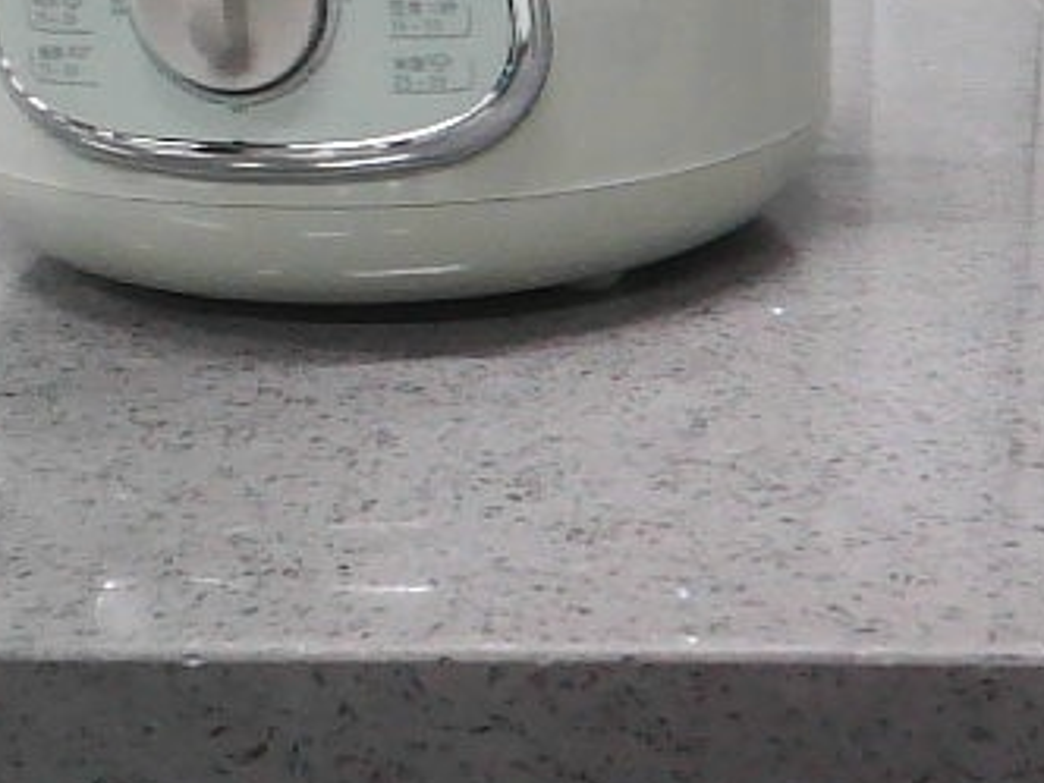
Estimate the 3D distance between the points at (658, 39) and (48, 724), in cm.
19.5
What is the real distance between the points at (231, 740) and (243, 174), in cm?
13.7
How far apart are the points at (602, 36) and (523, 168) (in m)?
0.034
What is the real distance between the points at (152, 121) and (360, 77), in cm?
4.7
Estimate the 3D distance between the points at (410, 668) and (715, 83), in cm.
17.7
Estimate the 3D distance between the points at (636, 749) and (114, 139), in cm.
18.0
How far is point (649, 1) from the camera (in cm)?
35.0
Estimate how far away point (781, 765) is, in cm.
25.8
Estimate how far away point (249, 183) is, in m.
0.340
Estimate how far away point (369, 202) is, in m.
0.340
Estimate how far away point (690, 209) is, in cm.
37.7
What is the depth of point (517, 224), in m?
0.352
